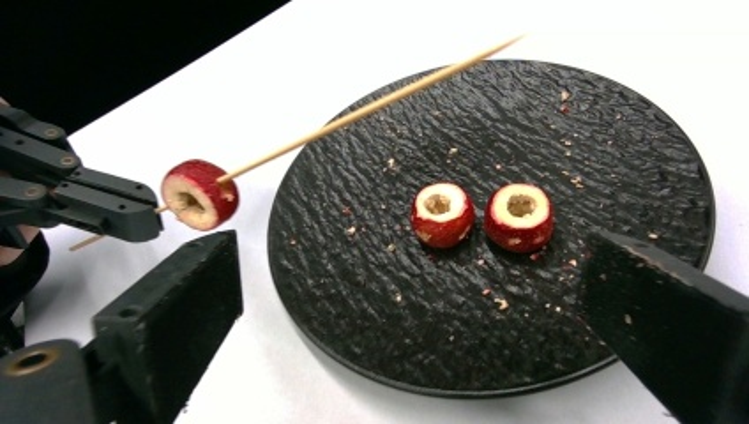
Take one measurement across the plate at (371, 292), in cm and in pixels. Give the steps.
Physical span ≈ 19.2 cm
Edge pixels: (300, 326), (691, 145)
Span in pixels = √((691 - 300)² + (326 - 145)²) = 431 px
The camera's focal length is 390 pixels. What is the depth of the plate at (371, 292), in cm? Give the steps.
Depth = focal length · physical span / span in pixels = 390 · 19.2 / 431 = 17.4 cm
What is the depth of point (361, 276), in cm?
18.9
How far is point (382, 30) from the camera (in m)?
0.374
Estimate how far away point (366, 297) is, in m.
0.180
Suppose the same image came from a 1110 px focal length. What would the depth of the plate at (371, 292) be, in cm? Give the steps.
Depth = focal length · physical span / span in pixels = 1110 · 19.2 / 431 = 49.4 cm
